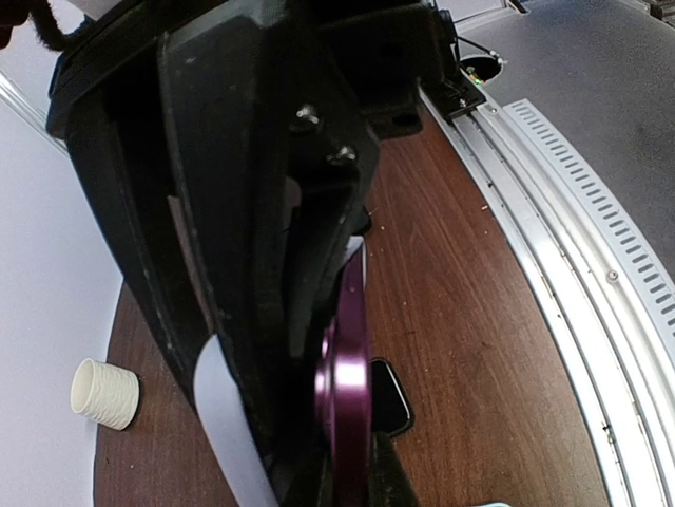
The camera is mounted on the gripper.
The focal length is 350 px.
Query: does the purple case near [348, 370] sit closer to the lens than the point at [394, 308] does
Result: yes
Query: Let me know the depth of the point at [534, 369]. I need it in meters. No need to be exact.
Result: approximately 0.26 m
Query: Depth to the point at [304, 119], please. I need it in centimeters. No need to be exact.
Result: approximately 6 cm
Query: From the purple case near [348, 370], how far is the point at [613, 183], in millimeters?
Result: approximately 380 mm
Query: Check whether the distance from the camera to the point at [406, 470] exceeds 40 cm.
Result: no
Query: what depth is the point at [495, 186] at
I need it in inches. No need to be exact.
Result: approximately 15 in
